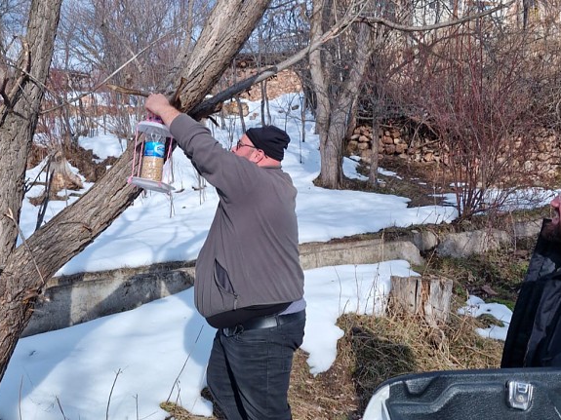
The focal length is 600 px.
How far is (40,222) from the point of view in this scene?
3.03 m

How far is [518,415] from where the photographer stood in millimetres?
1520

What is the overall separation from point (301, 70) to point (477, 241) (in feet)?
23.7

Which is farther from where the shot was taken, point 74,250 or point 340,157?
point 340,157

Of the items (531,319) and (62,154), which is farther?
(62,154)

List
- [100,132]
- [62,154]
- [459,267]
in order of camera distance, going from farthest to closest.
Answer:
[100,132]
[62,154]
[459,267]

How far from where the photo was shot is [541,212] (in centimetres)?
1027

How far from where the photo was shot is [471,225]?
8981 mm

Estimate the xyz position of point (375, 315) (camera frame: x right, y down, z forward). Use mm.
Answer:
(870, 969, 5528)

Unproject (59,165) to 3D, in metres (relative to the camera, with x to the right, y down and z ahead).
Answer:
(-4.35, -0.88, 11.83)

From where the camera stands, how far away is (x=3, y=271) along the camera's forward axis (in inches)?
109

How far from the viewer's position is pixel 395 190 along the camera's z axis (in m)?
12.7

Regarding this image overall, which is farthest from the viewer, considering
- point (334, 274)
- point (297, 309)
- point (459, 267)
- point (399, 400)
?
point (459, 267)

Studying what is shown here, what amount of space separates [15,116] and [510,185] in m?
7.79

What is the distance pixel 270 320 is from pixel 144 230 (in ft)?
18.1

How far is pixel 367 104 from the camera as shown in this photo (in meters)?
14.9

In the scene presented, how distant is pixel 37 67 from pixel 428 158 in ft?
44.9

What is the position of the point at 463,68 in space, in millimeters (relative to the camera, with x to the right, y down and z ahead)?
(2856, -2203, 9356)

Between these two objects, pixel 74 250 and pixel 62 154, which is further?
pixel 62 154

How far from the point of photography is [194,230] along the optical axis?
8036mm

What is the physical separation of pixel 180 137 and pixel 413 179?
12.1 meters

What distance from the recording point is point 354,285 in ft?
20.1

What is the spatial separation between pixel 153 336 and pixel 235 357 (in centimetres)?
205
